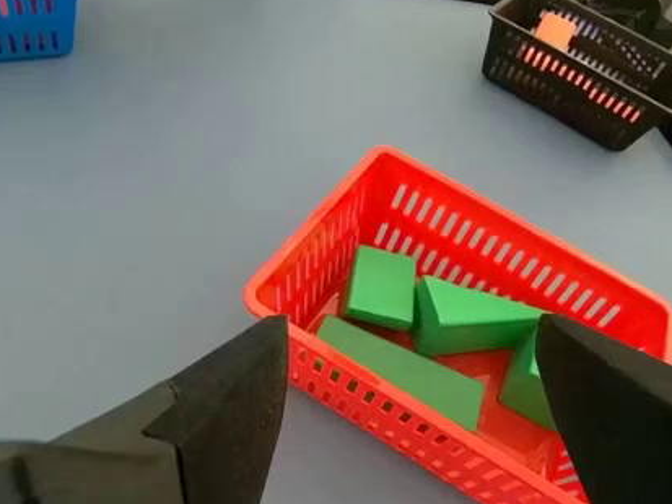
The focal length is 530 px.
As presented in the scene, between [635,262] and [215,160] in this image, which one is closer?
[215,160]

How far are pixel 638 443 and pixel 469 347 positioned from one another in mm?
170

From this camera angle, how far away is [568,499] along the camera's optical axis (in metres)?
0.158

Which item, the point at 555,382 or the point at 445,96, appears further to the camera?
the point at 445,96

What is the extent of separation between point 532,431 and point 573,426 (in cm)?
15.8

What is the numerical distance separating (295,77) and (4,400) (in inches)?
10.24

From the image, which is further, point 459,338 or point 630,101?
point 630,101

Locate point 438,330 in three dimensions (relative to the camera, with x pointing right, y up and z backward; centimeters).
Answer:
(4.4, -3.3, -22.2)

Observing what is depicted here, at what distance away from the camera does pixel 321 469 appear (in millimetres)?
203

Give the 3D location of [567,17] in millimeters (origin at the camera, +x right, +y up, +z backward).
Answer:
(204, 208, -450)

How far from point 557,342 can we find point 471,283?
168mm

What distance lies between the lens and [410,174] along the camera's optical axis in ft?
0.804

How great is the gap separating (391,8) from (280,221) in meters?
0.289

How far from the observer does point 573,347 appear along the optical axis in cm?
8.9

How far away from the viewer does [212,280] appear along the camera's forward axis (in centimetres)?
24.6

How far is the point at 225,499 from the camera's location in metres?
0.072

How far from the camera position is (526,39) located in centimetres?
38.2

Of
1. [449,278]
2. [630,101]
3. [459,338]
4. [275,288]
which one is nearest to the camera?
[275,288]

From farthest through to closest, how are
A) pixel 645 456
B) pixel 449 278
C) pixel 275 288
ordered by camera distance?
1. pixel 449 278
2. pixel 275 288
3. pixel 645 456

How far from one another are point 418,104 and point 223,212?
18.1 centimetres

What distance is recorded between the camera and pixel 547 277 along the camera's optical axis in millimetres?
238

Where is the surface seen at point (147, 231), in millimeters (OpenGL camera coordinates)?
(-90, 10, -255)

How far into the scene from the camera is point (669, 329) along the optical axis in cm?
21.1
